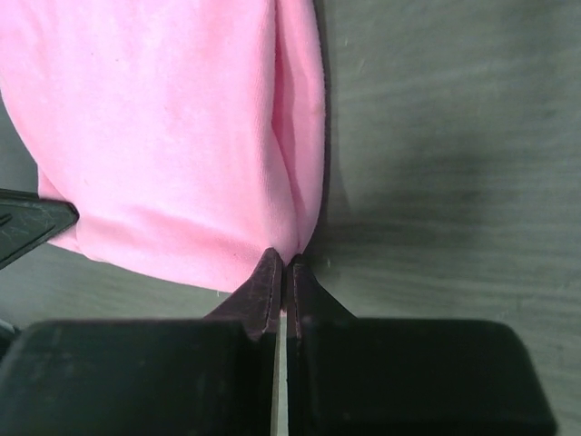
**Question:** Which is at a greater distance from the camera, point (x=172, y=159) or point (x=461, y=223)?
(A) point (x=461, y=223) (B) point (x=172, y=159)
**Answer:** B

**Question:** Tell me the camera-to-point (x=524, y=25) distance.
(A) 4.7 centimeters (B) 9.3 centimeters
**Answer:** B

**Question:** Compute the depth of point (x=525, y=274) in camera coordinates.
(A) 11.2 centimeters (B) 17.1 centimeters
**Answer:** A

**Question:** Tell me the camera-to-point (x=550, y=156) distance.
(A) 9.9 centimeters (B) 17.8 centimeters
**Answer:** A

